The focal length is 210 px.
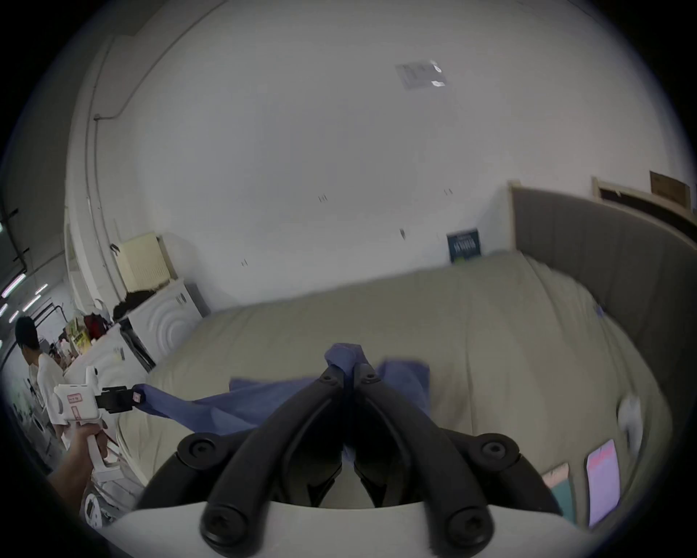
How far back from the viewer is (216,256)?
4.105 feet

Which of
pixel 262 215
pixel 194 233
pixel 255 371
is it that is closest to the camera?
pixel 255 371

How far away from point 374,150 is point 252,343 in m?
1.027

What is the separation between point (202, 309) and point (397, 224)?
172.2 centimetres

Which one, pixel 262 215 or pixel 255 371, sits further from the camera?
pixel 262 215

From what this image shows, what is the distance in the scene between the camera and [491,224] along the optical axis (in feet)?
2.867

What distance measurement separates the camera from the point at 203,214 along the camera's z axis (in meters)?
1.133

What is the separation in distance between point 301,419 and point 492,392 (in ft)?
1.436

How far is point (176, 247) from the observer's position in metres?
1.297

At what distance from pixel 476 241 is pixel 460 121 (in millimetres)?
614

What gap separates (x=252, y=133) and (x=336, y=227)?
0.734 meters

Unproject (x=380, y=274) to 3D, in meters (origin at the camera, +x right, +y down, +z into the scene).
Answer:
(0.172, -0.027, 1.100)

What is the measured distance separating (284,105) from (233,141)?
36.9 centimetres

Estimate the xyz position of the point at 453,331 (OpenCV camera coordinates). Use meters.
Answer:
(0.292, 0.145, 0.517)

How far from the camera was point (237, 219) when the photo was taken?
43.66 inches

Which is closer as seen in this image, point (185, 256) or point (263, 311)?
point (263, 311)

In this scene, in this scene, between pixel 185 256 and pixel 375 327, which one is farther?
pixel 185 256

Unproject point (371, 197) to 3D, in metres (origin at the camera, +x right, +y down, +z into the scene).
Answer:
(0.113, -0.395, 0.944)

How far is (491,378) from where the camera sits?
0.340m

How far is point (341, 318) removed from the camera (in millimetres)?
779

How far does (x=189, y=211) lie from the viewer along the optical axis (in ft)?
3.731

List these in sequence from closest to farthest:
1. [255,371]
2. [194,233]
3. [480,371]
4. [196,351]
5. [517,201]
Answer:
[480,371], [255,371], [517,201], [196,351], [194,233]

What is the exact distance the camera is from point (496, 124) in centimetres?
64.6
